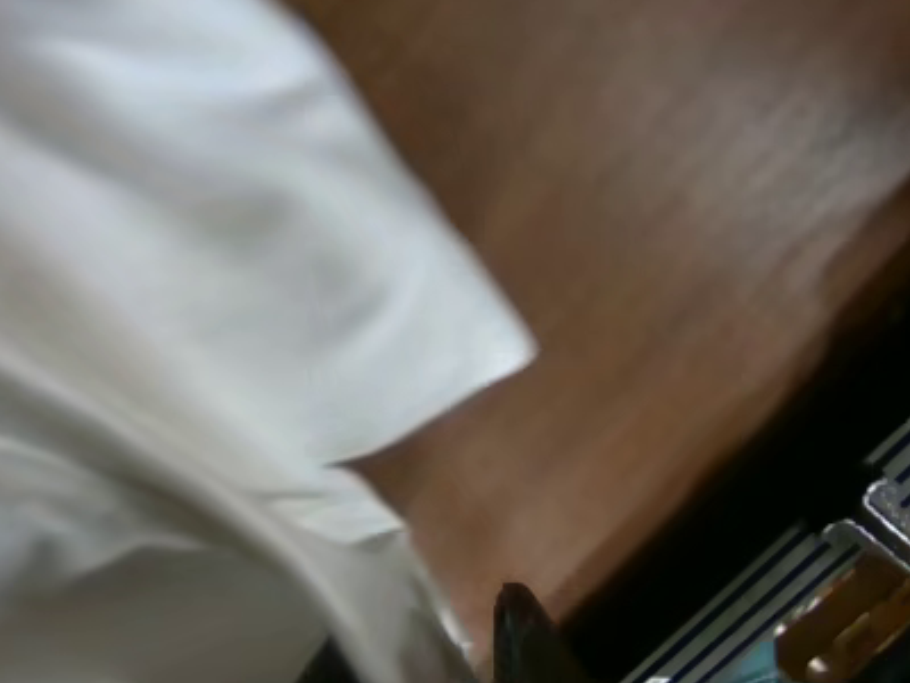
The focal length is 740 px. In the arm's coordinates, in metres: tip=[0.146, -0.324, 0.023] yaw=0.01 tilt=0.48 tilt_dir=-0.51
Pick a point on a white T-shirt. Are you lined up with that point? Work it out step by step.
White T-shirt: at (21, 338)
Where the gripper would land: (359, 445)
Offset right in the image ≈ -0.039 m
Offset up in the image ≈ 0.035 m
Image right, in the arm's axes = (cos(yaw), sin(yaw)) = (cos(0.01), sin(0.01)) = (1.000, 0.010)
Image up, in the arm's axes = (-sin(yaw), cos(yaw)) = (-0.010, 1.000)
Move = offset right · image right + offset up · image up = -0.039 · (1.000, 0.010) + 0.035 · (-0.010, 1.000) = (-0.039, 0.035) m
New position = tip + move = (0.146, -0.324) + (-0.039, 0.035) = (0.107, -0.289) m
Length of the move = √((-0.039)² + 0.035²) = 0.052 m
Lined up (within 0.02 m)? 0.052 ≥ 0.02, so no
